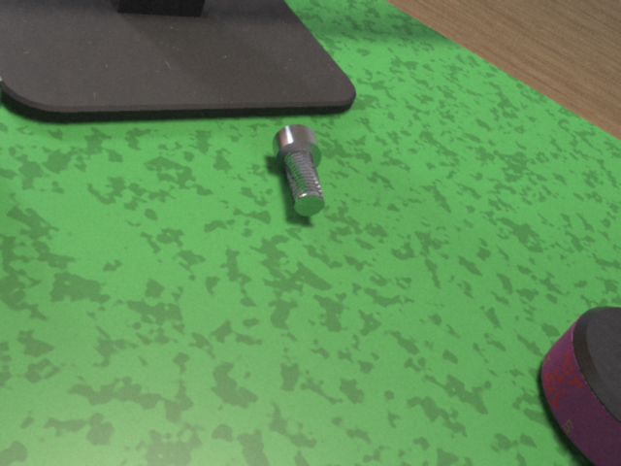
If I'm looking through this camera, how far away is the bolt seen at (x=300, y=166)? Round it. Answer in a sentence.
The estimated depth of the bolt seen at (x=300, y=166) from the camera is 37 cm.
What's the camera's distance to the spot at pixel (x=543, y=61)? Round it. Answer in a sentence.
The spot at pixel (x=543, y=61) lies at roughly 287 cm from the camera.
For this photo, is the spot at pixel (x=489, y=450) or the spot at pixel (x=293, y=171) closer to the camera? Answer in a sentence.
Of the spot at pixel (x=489, y=450) and the spot at pixel (x=293, y=171), the shallower in depth is the spot at pixel (x=489, y=450).
How far is the spot at pixel (x=276, y=57) to the spot at pixel (x=489, y=450)? Round it. Answer in a sentence.
The actual distance between the spot at pixel (x=276, y=57) and the spot at pixel (x=489, y=450) is close to 27 cm.
How far from the camera would you say the spot at pixel (x=614, y=244) is? Round it. Answer in a sentence.
Along the camera's viewing axis, the spot at pixel (x=614, y=244) is 46 cm out.
Estimate depth: the spot at pixel (x=337, y=446). Round it. Answer in a sentence.
Relative to the camera, the spot at pixel (x=337, y=446) sits at a depth of 28 cm.
